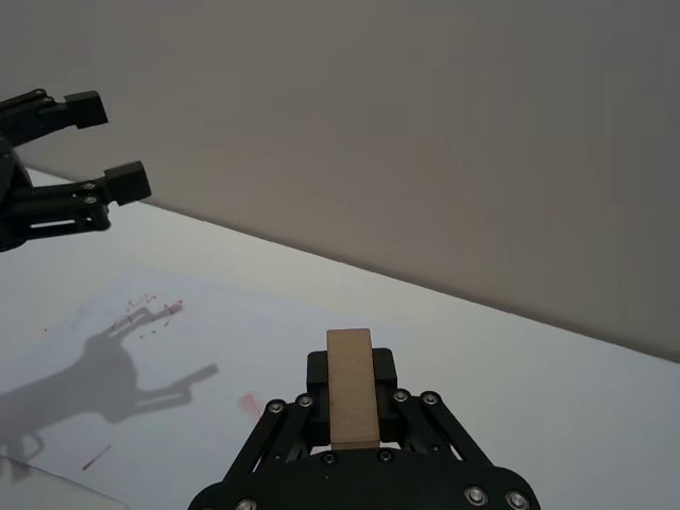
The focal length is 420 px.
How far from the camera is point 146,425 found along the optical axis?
30.5 cm

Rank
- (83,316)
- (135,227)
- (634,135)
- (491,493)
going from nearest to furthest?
1. (491,493)
2. (634,135)
3. (83,316)
4. (135,227)

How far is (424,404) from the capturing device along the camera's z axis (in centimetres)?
14.0

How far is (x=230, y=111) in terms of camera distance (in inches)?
16.29

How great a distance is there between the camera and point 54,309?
393mm

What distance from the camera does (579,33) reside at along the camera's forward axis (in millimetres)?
267

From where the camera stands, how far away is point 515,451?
0.294 meters

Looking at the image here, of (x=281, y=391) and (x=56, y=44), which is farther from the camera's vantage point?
(x=56, y=44)

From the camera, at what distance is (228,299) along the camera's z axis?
0.406 metres

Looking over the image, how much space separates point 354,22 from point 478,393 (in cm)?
30.5

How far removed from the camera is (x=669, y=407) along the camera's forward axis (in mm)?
322

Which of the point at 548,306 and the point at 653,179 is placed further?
the point at 548,306

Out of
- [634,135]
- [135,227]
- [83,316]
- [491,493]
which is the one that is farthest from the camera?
[135,227]

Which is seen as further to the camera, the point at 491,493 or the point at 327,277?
the point at 327,277

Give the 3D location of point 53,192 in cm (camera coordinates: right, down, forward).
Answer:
(-13.9, -3.1, 20.4)

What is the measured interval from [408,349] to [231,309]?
6.61 inches

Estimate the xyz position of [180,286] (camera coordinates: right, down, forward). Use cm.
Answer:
(-15.8, 3.1, 41.8)

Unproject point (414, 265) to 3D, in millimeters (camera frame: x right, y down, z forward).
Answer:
(78, 10, 425)

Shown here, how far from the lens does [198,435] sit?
30.0cm

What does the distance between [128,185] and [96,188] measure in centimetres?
1.5

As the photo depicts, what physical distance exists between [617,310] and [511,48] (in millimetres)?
241

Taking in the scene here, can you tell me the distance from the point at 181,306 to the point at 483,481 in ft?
1.148

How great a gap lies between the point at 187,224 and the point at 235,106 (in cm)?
16.4
